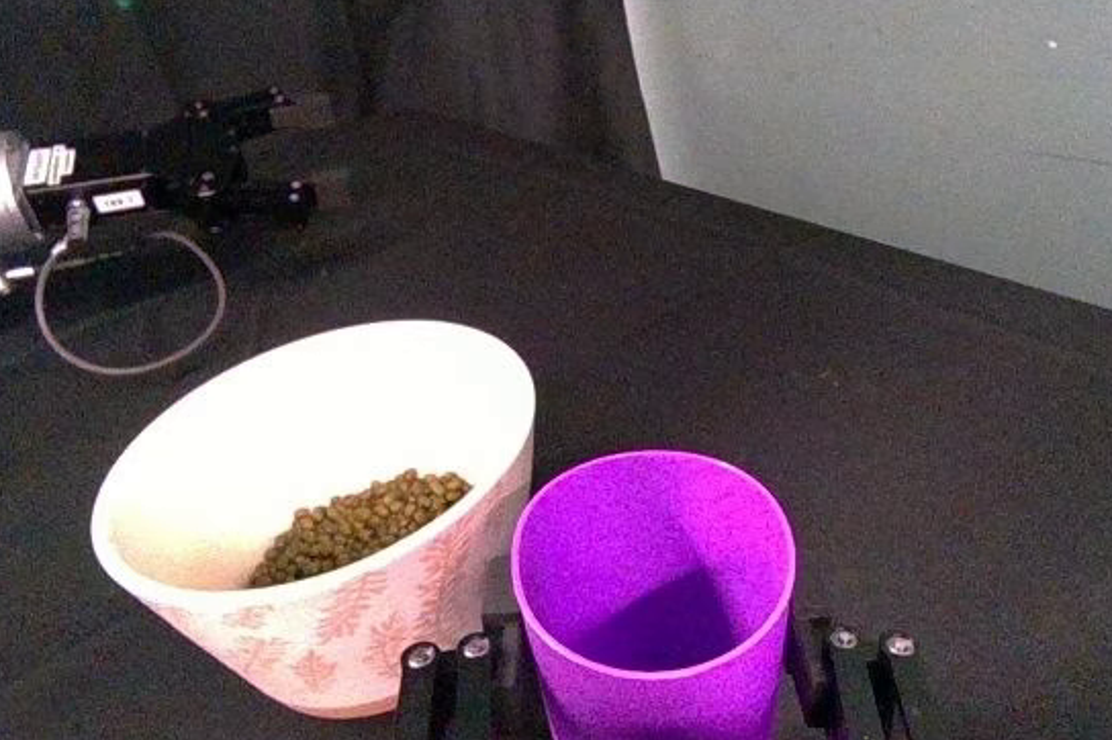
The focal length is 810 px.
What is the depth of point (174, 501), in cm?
25.9
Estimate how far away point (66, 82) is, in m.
0.746
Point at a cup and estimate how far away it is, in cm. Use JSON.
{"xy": [328, 413], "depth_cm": 30.7}
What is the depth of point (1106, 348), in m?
0.348
